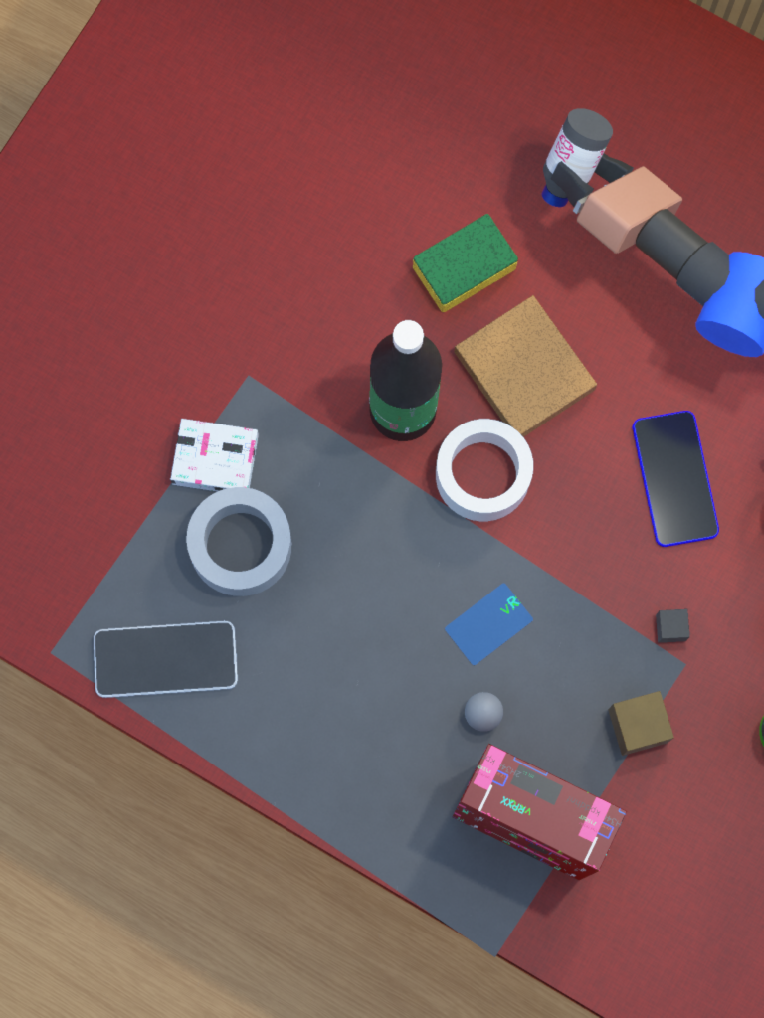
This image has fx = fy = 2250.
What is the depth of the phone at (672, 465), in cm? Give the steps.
Actual size ≈ 14.9 cm
Opposite edges: (662, 414), (689, 542)
Size in pixels = √((689 − 662)² + (542 − 414)²) = 131 px
Depth = focal length × actual size / size in pixels = 2250 × 14.9 / 131 = 255.9 cm
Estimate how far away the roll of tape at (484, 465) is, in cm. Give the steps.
Actual size ≈ 11.2 cm
Opposite edges: (484, 420), (484, 520)
Size in pixels = 520 − 420 = 100 px
Depth = focal length × actual size / size in pixels = 2250 × 11.2 / 100 = 252.0 cm
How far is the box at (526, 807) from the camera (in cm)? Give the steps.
Actual size ≈ 15.4 cm
Opposite edges: (470, 780), (609, 848)
Size in pixels = √((609 − 470)² + (848 − 780)²) = 155 px
Depth = focal length × actual size / size in pixels = 2250 × 15.4 / 155 = 223.5 cm
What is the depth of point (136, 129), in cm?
262.8
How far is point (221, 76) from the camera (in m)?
2.642
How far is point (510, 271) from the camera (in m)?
2.590
